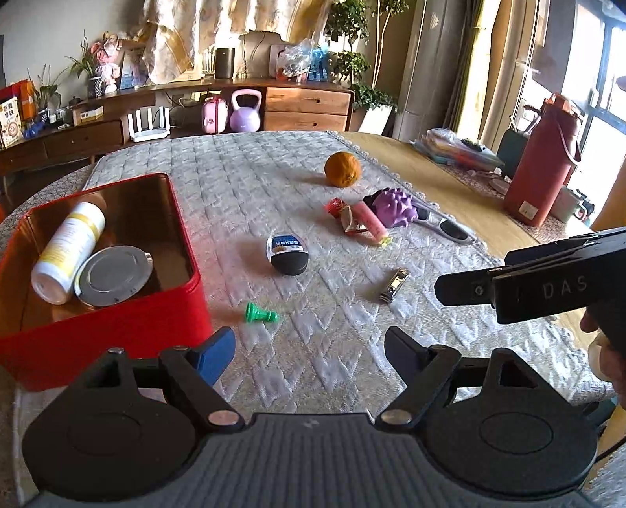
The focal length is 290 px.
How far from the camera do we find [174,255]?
0.884 ft

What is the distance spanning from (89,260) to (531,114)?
2566 millimetres

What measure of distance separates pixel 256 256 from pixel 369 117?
169.2 cm

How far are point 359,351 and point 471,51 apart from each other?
187.5 cm

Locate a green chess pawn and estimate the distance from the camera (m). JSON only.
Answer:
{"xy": [261, 312], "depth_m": 0.225}

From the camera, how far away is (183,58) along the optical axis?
4.398 ft

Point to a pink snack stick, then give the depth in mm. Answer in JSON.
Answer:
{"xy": [370, 225], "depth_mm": 327}

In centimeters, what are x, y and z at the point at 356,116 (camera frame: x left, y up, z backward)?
(-26.7, 85.0, -167.6)

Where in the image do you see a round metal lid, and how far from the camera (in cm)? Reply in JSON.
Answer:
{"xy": [115, 274], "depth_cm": 20.1}

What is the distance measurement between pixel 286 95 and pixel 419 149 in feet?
3.58

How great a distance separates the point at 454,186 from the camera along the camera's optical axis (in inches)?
20.65

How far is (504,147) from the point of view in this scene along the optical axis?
0.62m

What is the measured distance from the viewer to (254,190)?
39.5 centimetres

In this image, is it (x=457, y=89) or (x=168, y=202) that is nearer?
(x=168, y=202)

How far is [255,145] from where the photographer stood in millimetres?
537

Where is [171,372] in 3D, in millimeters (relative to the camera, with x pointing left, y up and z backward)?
(45, -37, -81)

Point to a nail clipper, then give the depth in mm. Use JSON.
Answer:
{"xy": [394, 286], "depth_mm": 272}

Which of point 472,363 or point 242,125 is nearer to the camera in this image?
point 472,363

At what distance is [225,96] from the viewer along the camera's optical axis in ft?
4.99

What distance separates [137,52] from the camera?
4.128 ft

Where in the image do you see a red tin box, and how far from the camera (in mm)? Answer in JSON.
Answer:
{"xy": [117, 333], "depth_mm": 149}

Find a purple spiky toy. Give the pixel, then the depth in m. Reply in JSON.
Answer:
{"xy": [394, 208], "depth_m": 0.332}

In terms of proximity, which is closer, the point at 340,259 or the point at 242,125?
the point at 340,259
